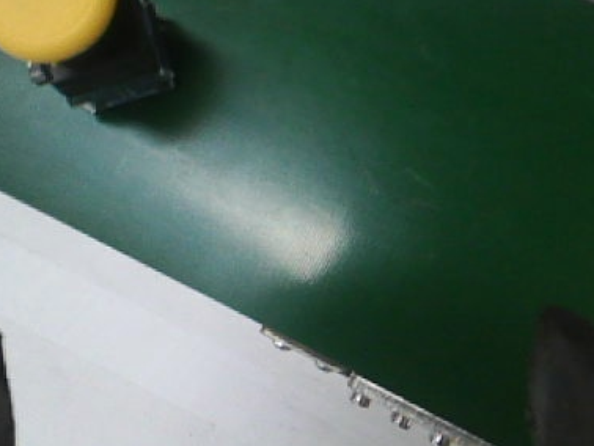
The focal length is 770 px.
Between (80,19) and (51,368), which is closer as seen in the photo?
(80,19)

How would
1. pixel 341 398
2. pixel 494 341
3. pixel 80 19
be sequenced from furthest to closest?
pixel 341 398 → pixel 494 341 → pixel 80 19

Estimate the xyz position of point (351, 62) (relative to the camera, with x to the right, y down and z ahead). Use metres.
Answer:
(0.018, -0.055, 0.261)

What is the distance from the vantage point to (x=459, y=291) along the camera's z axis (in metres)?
0.254

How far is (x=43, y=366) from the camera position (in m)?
0.331

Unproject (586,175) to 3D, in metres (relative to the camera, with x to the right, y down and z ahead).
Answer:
(0.093, -0.016, 0.254)

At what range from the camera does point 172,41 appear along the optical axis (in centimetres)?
26.5

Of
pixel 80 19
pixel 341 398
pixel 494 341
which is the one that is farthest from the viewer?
pixel 341 398

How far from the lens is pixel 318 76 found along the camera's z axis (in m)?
0.261

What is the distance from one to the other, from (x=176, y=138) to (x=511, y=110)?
11.2 centimetres

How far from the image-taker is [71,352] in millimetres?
331

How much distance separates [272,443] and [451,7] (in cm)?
18.5

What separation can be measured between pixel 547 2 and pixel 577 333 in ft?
0.601

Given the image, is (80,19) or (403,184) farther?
(403,184)

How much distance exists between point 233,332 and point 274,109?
0.109 m

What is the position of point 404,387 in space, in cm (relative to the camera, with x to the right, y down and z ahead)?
(3.4, 5.2, 25.2)

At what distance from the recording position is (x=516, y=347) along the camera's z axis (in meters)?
0.252

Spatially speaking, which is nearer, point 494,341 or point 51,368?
point 494,341

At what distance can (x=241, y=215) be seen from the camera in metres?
0.259

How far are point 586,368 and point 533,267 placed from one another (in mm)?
159

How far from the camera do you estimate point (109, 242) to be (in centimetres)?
26.1

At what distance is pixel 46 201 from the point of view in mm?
263

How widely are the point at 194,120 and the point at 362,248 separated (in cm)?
7.2
